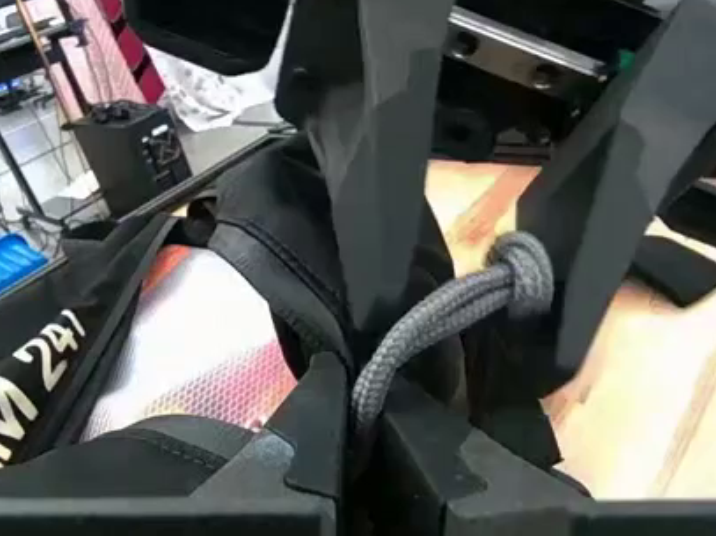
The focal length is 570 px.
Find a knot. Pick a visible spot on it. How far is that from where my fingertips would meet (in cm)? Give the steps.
Where the fingertips would meet: pixel (354, 384), depth ≈ 11.0 cm
Knot: pixel (518, 252), depth ≈ 10.1 cm
Forward = object depth - fingertip depth = 10.1 - 11.0 = -0.9 cm
Right of the fingertips ≈ 2.8 cm
Down from the fingertips ≈ -2.5 cm
Distance = √(forward² + right² + down²) = √((-0.9)² + 2.8² + (-2.5)²) = 3.9 cm
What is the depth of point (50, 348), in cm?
27.9
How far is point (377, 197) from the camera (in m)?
0.10
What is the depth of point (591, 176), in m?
0.11
